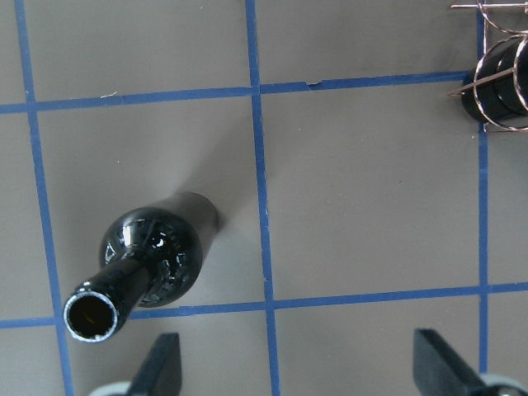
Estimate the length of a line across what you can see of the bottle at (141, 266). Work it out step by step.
Physical span ≈ 6.8 cm
Edge pixels: (115, 221), (163, 305)
Apparent span = √((163 − 115)² + (305 − 221)²) = 97 px
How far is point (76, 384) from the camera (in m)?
0.443
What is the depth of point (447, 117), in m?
0.414
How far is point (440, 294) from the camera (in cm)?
43.6
